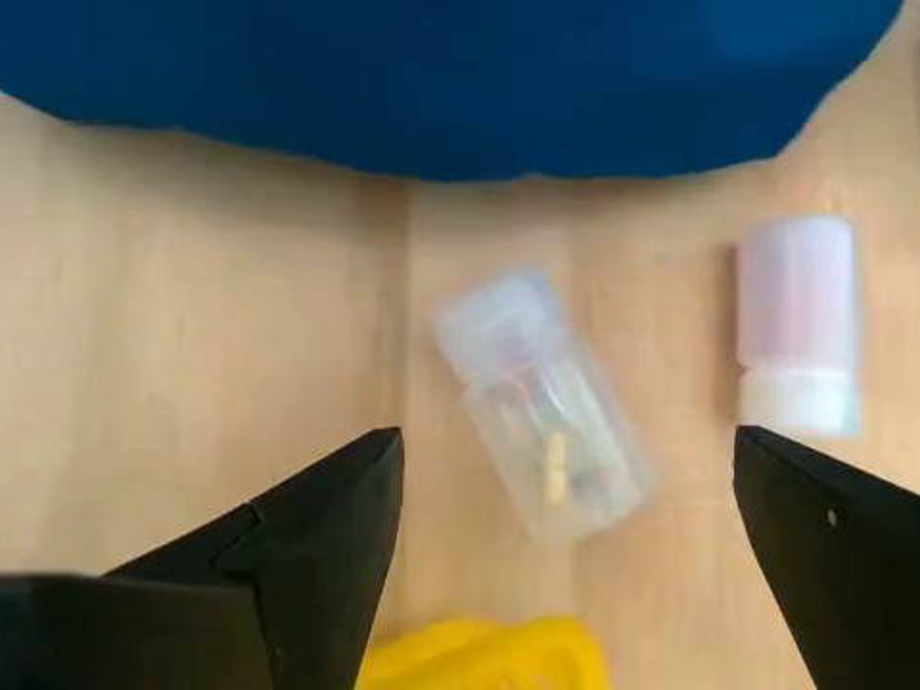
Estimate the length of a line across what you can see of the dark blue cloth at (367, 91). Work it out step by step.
True size ≈ 18.4 cm
Endpoints: (2, 91), (828, 91)
Size in the image = 828 - 2 = 826 px
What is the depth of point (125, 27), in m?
0.105
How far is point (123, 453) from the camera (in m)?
0.137
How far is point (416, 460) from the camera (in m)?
0.156
